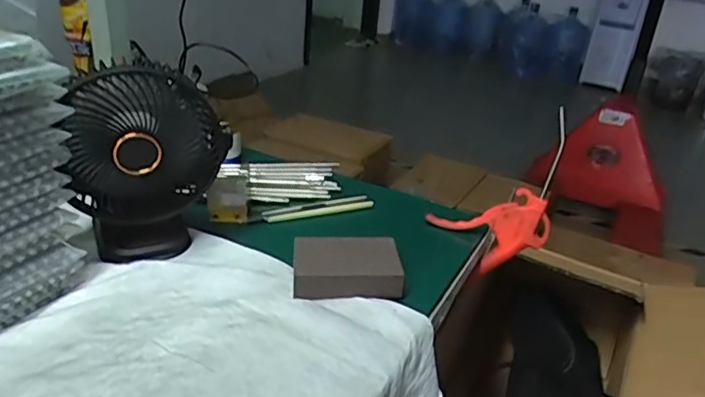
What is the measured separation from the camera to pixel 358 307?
1.667 ft

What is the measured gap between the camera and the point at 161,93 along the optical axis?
1.760 ft

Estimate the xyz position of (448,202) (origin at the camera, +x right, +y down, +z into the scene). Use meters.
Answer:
(0.243, 0.009, 1.485)

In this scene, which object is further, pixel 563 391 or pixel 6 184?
pixel 563 391

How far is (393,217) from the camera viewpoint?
0.685 meters

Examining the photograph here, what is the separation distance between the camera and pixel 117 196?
551mm

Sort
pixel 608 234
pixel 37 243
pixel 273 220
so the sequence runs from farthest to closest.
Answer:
pixel 608 234 → pixel 273 220 → pixel 37 243

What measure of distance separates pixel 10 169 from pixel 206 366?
206 millimetres

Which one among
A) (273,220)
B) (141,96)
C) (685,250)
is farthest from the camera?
(685,250)

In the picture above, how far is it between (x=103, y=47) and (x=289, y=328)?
405mm

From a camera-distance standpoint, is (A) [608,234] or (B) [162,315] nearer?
(B) [162,315]

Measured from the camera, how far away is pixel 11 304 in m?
0.478

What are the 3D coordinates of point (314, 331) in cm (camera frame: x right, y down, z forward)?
(-3.2, 11.1, 48.7)

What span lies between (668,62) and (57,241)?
90.93 inches

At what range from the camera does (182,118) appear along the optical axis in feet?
1.803

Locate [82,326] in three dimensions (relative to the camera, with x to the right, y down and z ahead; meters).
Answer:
(-0.222, 0.105, 0.482)

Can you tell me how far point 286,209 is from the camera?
2.198ft

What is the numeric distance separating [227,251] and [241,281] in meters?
0.060

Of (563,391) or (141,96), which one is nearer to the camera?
(141,96)

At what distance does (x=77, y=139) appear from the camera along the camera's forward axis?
21.32 inches

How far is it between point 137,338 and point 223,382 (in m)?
0.091

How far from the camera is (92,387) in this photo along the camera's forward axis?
0.424 m

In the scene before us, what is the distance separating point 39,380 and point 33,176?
0.152 m
